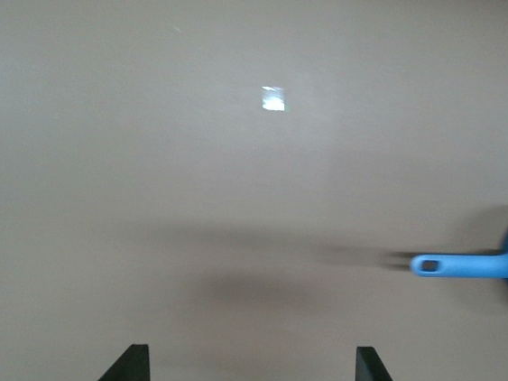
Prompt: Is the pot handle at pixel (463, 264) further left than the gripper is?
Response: No

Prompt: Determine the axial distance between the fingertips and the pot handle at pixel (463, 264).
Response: 277 mm

